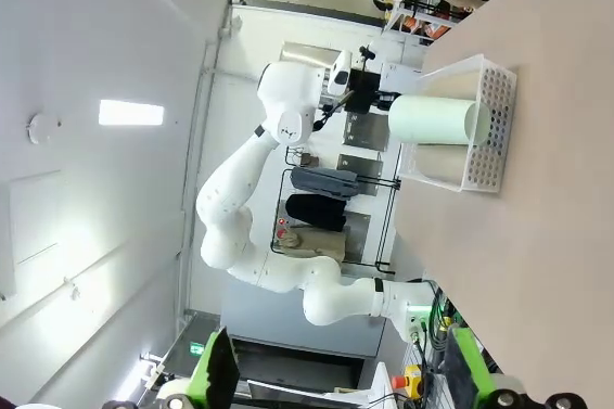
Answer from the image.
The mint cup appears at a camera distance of fifty-seven centimetres.
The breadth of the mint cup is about seven centimetres.
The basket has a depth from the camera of fifty-five centimetres.
